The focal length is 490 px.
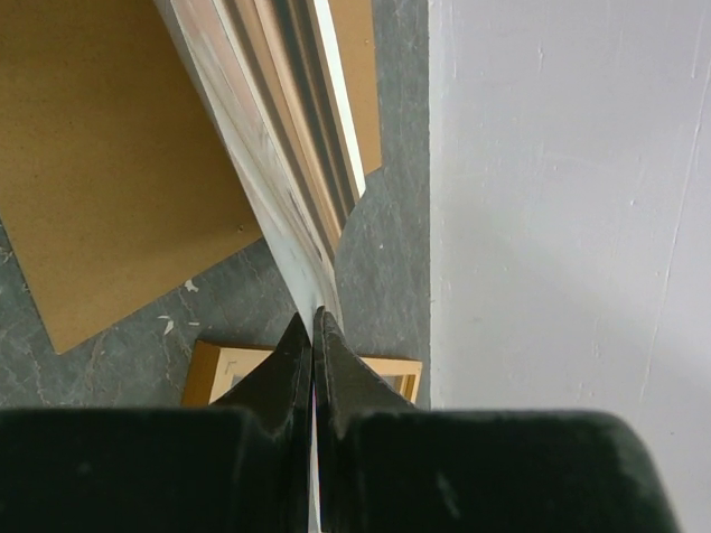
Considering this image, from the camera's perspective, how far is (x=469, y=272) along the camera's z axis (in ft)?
1.962

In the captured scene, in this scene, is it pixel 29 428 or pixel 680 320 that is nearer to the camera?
pixel 29 428

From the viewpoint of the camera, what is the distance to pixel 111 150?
0.201m

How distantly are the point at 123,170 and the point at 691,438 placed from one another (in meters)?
0.622

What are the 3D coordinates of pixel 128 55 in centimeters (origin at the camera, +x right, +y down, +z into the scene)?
(-9.8, -9.1, 20.1)

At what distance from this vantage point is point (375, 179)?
43.0 cm

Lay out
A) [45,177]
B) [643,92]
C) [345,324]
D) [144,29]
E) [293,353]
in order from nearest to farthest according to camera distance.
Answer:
1. [293,353]
2. [45,177]
3. [144,29]
4. [345,324]
5. [643,92]

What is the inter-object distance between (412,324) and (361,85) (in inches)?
11.13

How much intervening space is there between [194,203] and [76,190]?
0.209 feet

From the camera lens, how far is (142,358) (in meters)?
0.234

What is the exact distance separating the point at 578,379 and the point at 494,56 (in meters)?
0.374

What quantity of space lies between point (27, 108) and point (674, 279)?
55.2cm

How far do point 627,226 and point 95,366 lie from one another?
1.618ft

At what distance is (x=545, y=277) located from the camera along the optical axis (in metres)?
0.558

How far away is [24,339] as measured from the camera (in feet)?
0.596

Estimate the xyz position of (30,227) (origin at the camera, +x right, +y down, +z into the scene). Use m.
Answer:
(-0.125, -0.015, 0.176)

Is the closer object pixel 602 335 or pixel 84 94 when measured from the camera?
pixel 84 94

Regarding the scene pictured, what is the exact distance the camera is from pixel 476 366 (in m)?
0.641

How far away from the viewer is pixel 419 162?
509 millimetres

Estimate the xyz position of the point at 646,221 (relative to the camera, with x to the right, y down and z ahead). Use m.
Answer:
(0.283, -0.044, 0.493)

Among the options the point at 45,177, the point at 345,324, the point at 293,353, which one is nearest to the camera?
the point at 293,353

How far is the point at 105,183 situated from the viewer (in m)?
0.201

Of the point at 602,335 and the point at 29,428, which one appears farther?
the point at 602,335
